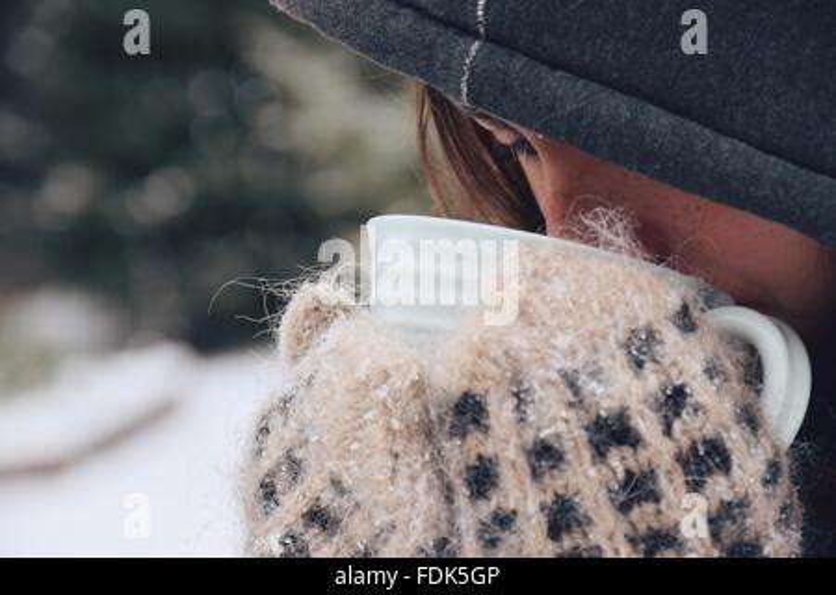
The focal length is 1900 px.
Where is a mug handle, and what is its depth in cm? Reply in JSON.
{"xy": [775, 367], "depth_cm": 53.3}
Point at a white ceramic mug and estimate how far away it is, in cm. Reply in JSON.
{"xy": [459, 279], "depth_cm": 54.2}
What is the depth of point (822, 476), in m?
0.585
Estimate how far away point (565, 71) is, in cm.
54.1
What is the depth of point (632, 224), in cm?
57.1
